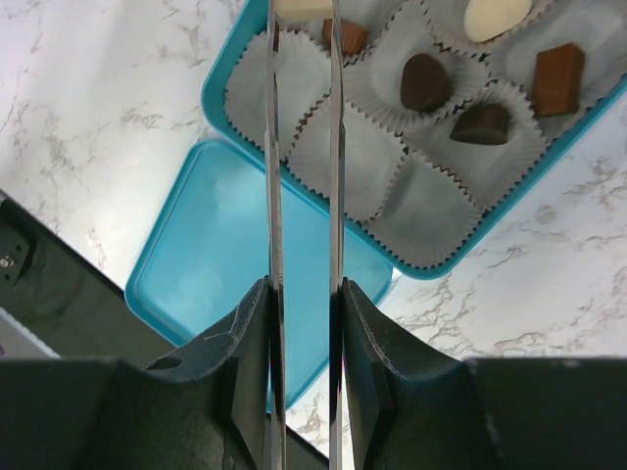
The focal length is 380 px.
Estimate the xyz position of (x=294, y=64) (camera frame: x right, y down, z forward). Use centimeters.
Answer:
(-1.2, -11.7, 26.0)

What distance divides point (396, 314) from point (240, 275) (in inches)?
5.20

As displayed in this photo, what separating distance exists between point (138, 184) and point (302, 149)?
0.160 meters

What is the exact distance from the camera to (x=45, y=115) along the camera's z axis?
1.089ft

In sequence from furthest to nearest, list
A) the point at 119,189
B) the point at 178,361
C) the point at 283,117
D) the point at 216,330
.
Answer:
the point at 119,189
the point at 283,117
the point at 216,330
the point at 178,361

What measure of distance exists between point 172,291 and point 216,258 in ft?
0.192

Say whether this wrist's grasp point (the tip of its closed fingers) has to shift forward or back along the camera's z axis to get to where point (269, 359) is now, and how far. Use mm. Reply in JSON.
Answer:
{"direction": "back", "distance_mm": 18}

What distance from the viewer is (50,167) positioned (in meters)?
0.346

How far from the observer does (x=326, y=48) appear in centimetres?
23.3

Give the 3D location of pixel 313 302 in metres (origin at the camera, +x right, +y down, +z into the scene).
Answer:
(0.001, 0.054, 0.315)

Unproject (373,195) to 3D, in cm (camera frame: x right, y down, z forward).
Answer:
(4.1, -2.7, 25.6)

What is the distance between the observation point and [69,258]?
0.369 m

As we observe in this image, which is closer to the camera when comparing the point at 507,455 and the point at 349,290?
the point at 507,455

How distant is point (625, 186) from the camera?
23.5 cm

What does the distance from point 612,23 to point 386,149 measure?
0.136 meters

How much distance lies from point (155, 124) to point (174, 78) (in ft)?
0.133

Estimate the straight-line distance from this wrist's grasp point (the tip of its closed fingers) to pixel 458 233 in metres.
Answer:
0.134

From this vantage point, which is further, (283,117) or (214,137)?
(214,137)

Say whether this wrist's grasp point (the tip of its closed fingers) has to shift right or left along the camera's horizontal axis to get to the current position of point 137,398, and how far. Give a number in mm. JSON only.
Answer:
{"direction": "left", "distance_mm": 16}

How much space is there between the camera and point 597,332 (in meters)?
0.262

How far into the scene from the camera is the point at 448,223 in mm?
254

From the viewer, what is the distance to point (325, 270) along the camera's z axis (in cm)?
30.4

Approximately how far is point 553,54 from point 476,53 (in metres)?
0.042

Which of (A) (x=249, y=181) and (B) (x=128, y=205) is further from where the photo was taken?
(B) (x=128, y=205)

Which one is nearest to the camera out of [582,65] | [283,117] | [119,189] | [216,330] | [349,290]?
[216,330]

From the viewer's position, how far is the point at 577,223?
0.247 metres

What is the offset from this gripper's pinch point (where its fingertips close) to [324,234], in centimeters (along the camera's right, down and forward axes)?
(1.2, -2.2, 14.6)
